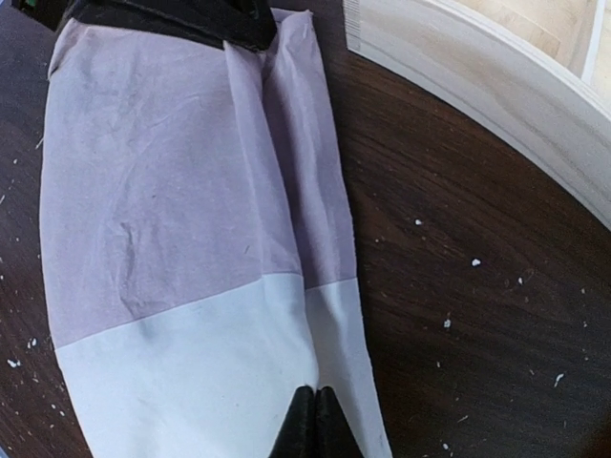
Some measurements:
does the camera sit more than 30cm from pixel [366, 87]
No.
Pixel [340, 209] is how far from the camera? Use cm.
11.6
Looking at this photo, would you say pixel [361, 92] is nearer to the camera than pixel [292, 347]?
No.
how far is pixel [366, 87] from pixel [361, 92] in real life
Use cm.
0.3
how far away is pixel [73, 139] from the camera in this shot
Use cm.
14.3
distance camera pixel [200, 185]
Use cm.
13.0
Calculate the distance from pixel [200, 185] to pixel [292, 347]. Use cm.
7.5
